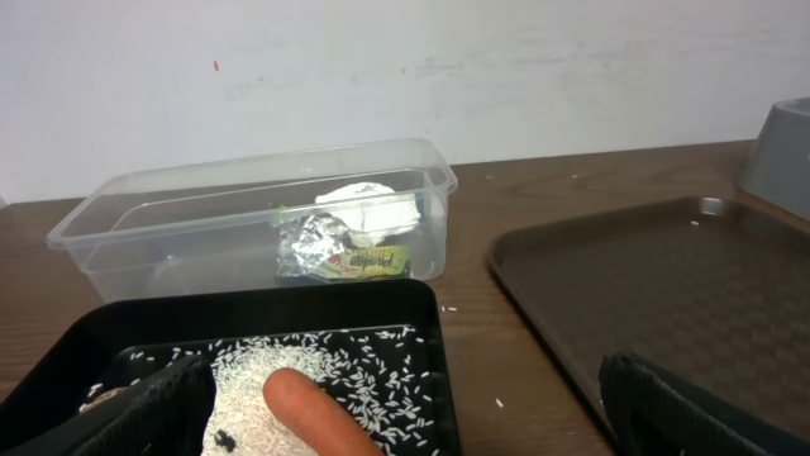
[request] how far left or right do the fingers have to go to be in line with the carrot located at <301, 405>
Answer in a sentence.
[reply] The lateral move that lines the hand up with the carrot located at <301, 405> is 6.1cm left.
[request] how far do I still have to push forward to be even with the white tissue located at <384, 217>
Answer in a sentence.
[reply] Measured along the approach axis, the fingertips are short of the white tissue located at <384, 217> by 23.3cm.
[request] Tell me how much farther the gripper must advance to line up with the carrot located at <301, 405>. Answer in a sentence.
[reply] To be level with the carrot located at <301, 405>, the gripper must still advance 9.7cm.
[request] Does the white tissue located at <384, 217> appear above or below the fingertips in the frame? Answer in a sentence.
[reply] In the frame, the white tissue located at <384, 217> is above the fingertips.
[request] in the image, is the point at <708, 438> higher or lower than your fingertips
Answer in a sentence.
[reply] In the image, the point at <708, 438> appears lower than the fingertips.
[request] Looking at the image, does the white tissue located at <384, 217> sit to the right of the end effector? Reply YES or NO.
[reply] NO
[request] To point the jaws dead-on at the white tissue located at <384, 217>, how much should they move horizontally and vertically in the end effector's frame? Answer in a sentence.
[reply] The in-plane displacement from the gripper axis to the white tissue located at <384, 217> amounts to 2.0cm left and 6.6cm down.
